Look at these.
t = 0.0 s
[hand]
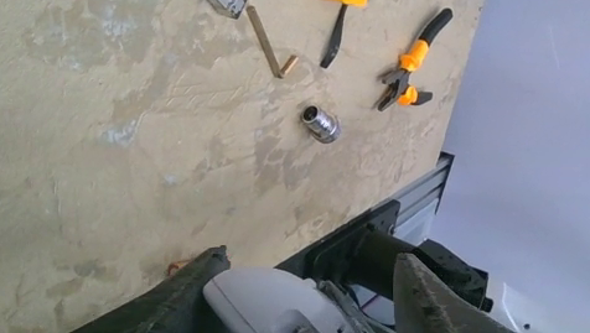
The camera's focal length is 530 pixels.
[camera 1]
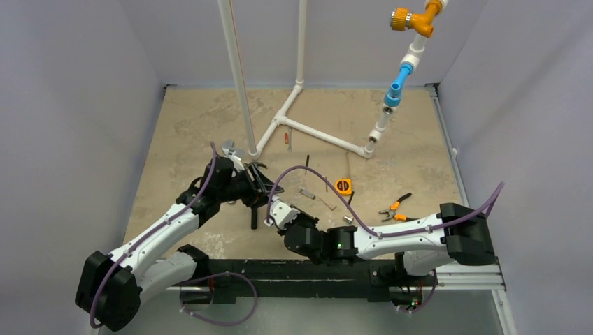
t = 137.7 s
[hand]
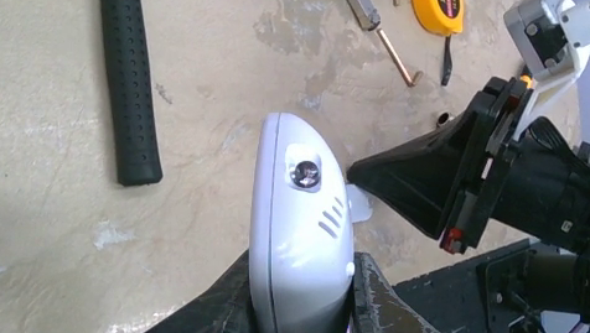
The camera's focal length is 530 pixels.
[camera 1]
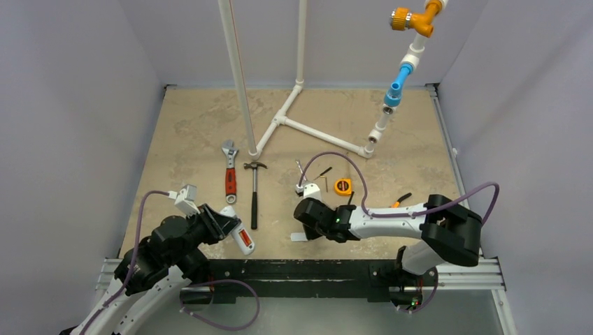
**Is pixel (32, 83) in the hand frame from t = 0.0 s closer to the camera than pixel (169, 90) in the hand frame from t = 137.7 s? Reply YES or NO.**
YES

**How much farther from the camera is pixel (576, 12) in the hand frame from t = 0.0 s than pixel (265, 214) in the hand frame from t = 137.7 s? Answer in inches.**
22.0

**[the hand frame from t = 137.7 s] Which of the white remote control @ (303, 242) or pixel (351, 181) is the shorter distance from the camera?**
white remote control @ (303, 242)

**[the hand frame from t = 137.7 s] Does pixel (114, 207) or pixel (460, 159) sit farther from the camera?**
pixel (460, 159)

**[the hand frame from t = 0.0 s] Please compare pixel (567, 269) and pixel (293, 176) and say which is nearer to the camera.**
pixel (293, 176)

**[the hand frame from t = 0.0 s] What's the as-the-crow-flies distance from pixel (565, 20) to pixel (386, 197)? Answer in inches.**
13.5

